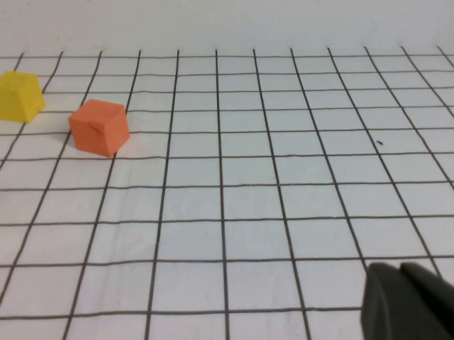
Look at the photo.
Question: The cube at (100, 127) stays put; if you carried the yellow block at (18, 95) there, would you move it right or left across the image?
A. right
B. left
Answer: A

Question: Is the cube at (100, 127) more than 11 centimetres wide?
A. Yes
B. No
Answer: B

